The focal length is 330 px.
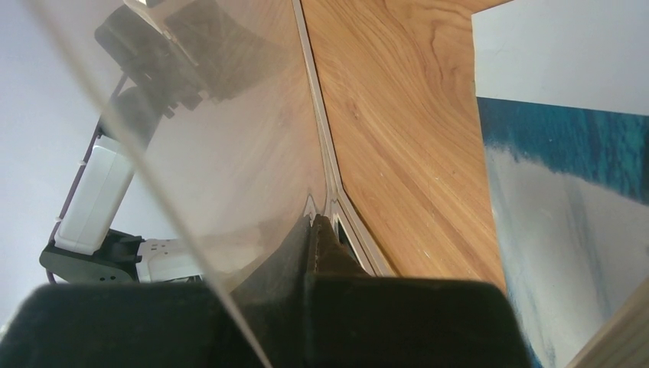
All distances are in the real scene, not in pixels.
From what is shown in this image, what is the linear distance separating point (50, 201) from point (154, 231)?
8.66 inches

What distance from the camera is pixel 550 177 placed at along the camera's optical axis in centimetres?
9.4

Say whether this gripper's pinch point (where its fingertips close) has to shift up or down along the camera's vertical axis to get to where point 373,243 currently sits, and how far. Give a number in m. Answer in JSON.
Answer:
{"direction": "down", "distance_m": 0.052}

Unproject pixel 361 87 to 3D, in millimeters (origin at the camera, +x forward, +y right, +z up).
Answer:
(230, 28, 67)

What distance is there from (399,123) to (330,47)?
10.5 cm

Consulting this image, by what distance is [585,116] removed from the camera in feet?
0.248

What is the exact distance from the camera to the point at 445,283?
33 millimetres

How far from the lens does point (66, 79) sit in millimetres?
576

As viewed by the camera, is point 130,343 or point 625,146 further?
point 625,146

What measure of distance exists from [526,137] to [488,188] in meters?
0.043

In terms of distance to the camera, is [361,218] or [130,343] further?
[361,218]

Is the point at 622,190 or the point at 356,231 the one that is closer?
the point at 622,190

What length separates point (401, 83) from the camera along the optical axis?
17.3 centimetres

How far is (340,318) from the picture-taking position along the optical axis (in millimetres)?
31

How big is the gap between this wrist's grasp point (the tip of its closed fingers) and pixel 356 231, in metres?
0.254

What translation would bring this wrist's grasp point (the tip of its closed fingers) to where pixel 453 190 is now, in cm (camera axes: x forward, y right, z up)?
(1.7, 7.3, 1.4)

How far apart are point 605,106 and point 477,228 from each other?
0.319ft

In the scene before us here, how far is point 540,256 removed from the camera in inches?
4.40

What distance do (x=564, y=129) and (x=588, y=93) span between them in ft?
0.037

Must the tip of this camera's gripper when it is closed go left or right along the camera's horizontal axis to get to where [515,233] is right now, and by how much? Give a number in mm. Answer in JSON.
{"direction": "right", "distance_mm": 79}

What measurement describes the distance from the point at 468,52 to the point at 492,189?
0.171 feet

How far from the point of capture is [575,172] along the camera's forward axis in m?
0.084

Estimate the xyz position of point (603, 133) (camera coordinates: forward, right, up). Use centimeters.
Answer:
(7.3, 6.3, 1.1)

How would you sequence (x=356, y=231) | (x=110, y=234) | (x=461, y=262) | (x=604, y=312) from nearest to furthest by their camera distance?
(x=604, y=312), (x=461, y=262), (x=356, y=231), (x=110, y=234)

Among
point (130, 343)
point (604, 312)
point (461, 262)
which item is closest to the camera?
point (130, 343)

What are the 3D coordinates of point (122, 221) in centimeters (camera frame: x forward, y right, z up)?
(78.5, -47.9, -9.4)

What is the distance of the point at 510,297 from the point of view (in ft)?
0.476
